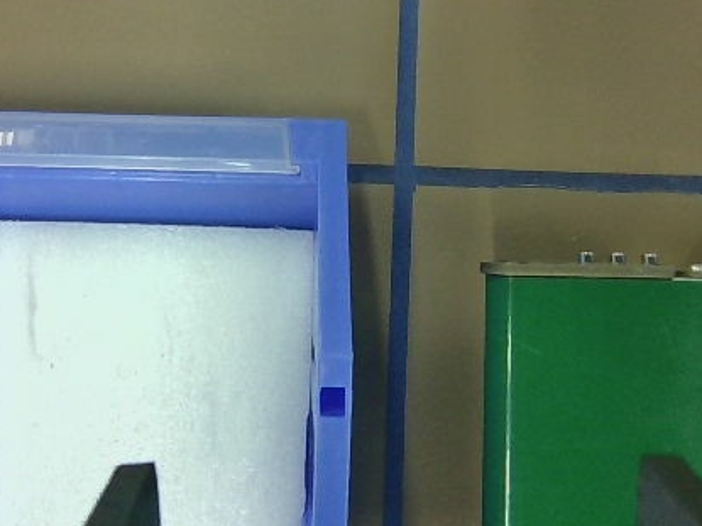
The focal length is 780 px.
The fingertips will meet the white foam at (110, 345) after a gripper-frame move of 4.7 inches to the left, 1.5 inches down and 8.2 inches forward.
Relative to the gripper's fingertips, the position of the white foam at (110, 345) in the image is higher.
